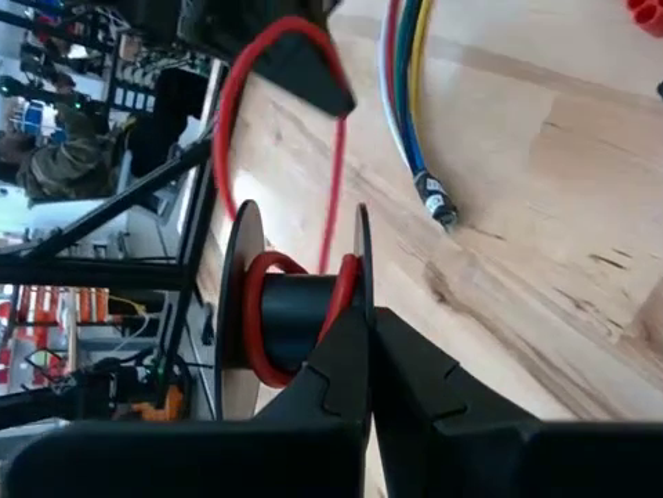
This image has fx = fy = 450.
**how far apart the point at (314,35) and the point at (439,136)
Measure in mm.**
116 mm

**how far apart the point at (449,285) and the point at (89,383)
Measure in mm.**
705 mm

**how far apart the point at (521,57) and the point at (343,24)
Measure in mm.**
206 mm

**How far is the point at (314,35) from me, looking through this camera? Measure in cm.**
19.8 cm

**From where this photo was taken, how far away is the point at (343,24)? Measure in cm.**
39.3 cm

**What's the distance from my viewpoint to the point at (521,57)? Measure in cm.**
23.5 cm

